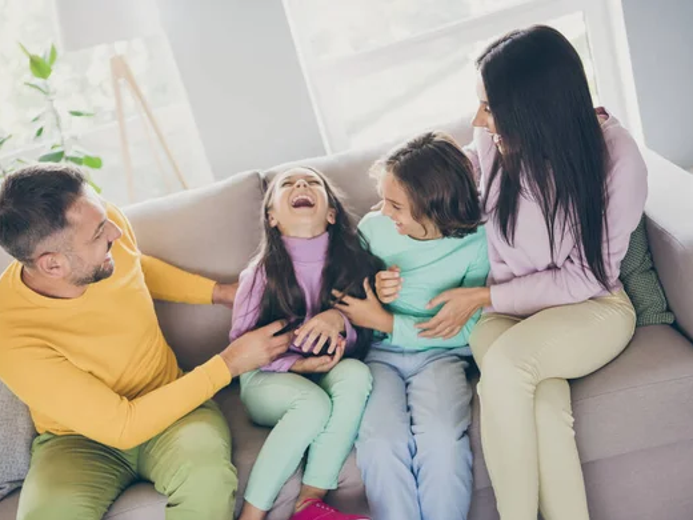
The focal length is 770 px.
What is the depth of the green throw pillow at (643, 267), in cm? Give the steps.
Opposite edges: (641, 218), (671, 324)
True span ≈ 25.3 cm
Apparent span = √((671 − 641)² + (324 − 218)²) = 110 px
Depth = focal length × true span ÷ apparent span = 770 × 25.3 ÷ 110 = 177.1 cm
